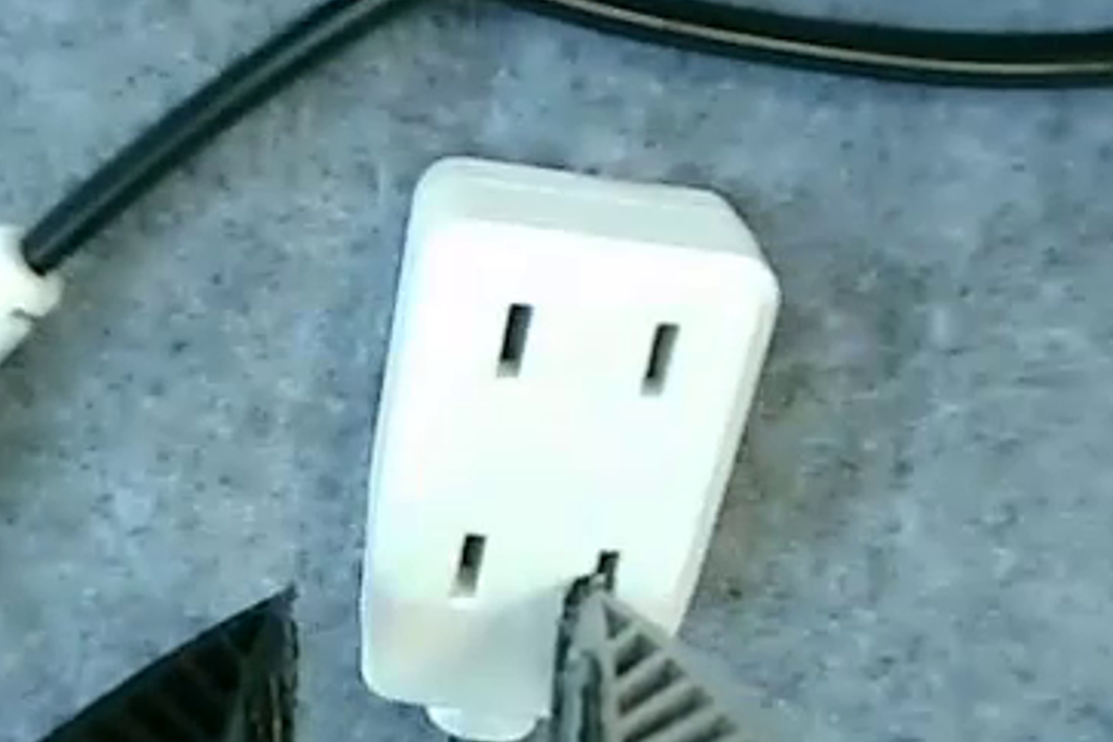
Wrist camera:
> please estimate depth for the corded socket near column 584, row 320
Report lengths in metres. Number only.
0.135
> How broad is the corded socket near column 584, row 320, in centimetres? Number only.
3.6
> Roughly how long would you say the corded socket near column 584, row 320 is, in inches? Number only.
2.4
